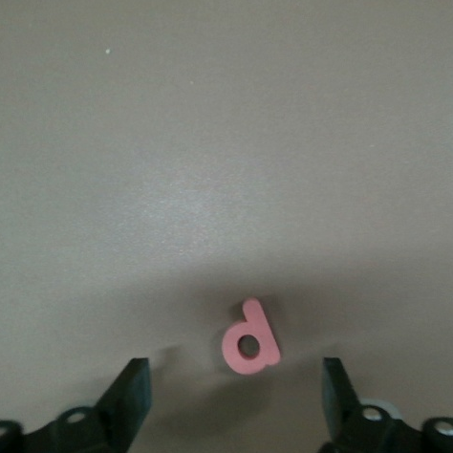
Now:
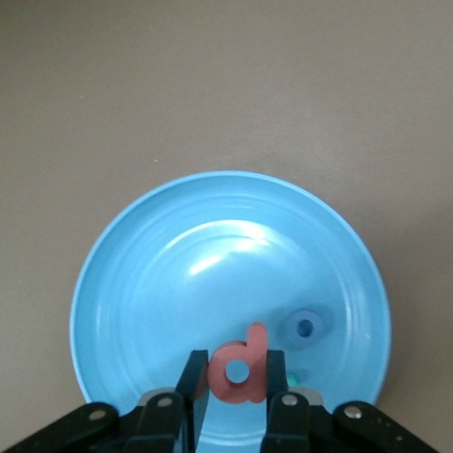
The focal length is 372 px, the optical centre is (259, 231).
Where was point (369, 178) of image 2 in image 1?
out of view
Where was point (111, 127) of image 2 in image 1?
out of view
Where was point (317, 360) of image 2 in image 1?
out of view
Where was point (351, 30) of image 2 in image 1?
out of view
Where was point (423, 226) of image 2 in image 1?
out of view
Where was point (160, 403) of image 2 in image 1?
on the gripper
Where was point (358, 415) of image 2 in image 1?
on the gripper
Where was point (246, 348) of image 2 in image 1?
moved
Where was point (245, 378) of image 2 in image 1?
moved
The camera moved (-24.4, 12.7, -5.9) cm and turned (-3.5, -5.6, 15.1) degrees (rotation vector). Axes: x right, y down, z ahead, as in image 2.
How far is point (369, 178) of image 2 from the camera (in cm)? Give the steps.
Same point in image 1: out of view, so can't triangulate
Estimated depth ≈ 24.9 cm
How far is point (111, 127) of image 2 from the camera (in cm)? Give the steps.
Same point in image 1: out of view, so can't triangulate
Estimated depth ≈ 25.5 cm
